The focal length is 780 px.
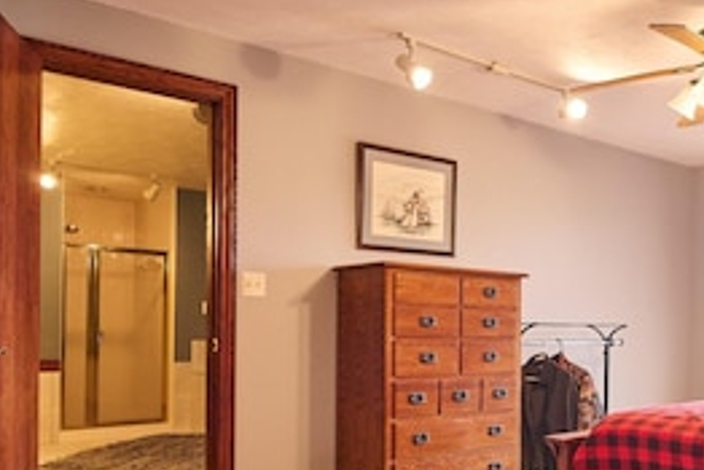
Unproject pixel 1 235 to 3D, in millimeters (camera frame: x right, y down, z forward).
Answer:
(-1172, 25, 3112)

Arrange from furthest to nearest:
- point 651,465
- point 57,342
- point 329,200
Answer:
point 57,342, point 329,200, point 651,465

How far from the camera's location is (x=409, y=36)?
12.4 feet

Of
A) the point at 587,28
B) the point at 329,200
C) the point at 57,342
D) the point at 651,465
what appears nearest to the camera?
the point at 651,465

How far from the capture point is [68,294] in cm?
862

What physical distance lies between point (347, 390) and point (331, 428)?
0.23 meters

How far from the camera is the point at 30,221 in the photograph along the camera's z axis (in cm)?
343

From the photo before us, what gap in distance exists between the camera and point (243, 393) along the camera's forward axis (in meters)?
3.91

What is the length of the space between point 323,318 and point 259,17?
1464mm

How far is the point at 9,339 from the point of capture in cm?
318

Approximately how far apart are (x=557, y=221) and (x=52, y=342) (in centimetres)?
507

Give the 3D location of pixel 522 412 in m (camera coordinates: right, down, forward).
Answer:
(1.03, 1.08, 4.58)

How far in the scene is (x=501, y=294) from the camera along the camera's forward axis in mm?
4201

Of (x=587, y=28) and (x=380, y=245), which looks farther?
(x=380, y=245)

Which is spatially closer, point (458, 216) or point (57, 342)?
point (458, 216)

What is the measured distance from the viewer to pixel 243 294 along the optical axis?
3.98 m

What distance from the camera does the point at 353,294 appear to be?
4117 millimetres

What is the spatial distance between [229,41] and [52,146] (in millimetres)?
3186

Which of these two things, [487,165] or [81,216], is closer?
[487,165]

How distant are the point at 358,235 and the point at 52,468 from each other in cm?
338

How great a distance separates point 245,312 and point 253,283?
149 millimetres

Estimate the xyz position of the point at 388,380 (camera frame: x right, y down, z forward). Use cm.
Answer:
(19, 70, 378)

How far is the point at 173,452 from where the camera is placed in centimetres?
677
